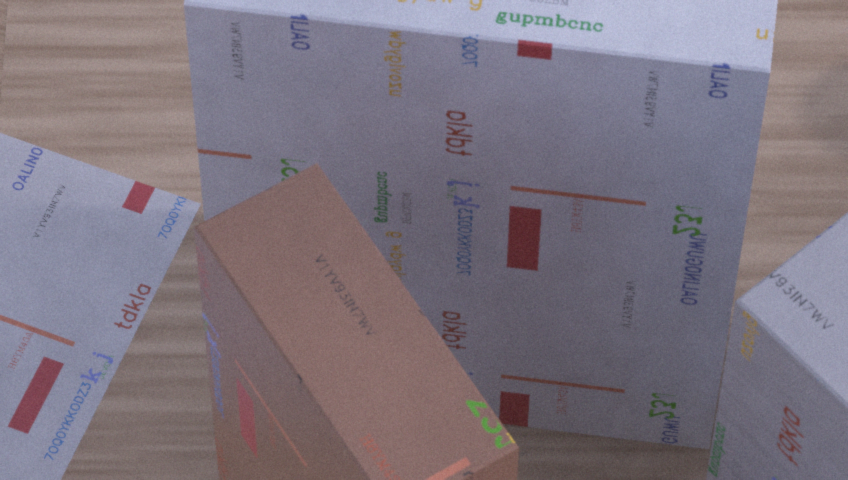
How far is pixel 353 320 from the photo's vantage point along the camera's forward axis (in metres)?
0.890

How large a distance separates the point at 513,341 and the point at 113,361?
0.446 ft

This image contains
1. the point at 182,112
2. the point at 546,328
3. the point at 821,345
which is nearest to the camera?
the point at 821,345

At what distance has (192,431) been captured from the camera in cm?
109.5

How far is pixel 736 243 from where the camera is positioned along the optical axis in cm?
98.5

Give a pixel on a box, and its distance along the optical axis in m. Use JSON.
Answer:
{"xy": [517, 178], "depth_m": 0.971}

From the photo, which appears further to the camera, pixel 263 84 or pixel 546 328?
pixel 546 328

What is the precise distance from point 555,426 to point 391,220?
123 millimetres

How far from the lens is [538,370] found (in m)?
1.063

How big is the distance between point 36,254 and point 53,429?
0.063 metres

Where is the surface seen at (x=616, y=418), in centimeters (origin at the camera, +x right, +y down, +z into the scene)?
(5.9, 5.4, 108.3)

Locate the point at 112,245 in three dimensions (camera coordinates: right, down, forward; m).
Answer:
(-0.099, 0.002, 1.128)

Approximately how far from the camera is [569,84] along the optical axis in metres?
0.927

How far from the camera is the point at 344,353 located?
0.885 m

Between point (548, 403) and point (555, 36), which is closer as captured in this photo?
point (555, 36)

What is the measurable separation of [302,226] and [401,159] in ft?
0.242

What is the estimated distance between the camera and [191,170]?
1143mm

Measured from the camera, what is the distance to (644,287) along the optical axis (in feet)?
3.321
